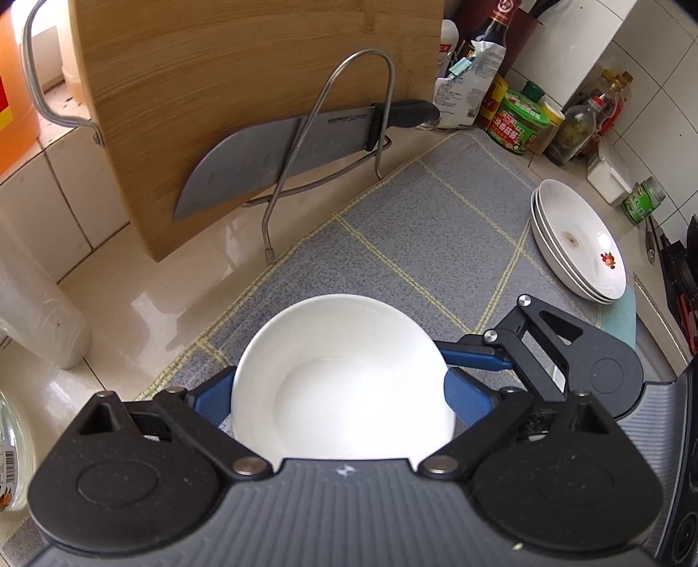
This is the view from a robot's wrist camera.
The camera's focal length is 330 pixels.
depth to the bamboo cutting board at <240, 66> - 5.4 inches
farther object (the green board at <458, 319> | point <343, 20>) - Not in the image
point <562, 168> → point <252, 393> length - 27.2 inches
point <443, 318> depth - 10.4 inches
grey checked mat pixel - <419, 218>
